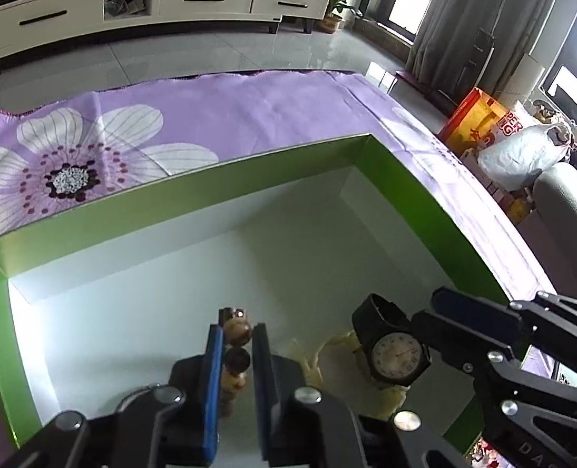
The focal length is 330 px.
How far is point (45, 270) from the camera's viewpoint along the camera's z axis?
0.477 feet

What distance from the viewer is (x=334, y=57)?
6.109ft

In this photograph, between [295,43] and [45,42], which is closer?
[45,42]

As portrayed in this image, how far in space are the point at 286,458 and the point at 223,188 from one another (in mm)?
159

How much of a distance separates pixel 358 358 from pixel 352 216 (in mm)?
131

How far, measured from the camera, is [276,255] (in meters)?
0.240

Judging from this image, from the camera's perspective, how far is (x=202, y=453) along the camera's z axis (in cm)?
6.1

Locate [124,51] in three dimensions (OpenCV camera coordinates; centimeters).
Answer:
(-75.7, -91.9, 125.3)

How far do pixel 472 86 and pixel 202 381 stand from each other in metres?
2.215

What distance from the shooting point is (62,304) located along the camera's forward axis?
0.165 meters

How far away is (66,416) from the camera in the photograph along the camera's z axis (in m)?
0.057

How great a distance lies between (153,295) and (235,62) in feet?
4.976

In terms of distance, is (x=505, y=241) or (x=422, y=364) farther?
(x=505, y=241)

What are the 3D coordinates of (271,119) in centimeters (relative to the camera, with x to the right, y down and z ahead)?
(-1.6, -13.1, 35.5)

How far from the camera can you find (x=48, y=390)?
0.420ft

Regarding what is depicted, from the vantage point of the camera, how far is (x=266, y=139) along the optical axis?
1.077ft

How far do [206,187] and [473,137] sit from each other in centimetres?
148.2

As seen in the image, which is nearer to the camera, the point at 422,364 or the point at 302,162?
the point at 422,364

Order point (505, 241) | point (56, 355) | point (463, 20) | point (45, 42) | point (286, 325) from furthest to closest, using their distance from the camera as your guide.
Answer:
point (463, 20) > point (45, 42) > point (505, 241) > point (286, 325) > point (56, 355)

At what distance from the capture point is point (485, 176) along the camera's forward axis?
1.098 meters

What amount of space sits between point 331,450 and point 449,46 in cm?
242.2

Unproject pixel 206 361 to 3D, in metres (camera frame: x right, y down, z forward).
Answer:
(-0.024, 0.039, 0.092)

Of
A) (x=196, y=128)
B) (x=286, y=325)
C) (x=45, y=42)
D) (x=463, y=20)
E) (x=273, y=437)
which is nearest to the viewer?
(x=273, y=437)
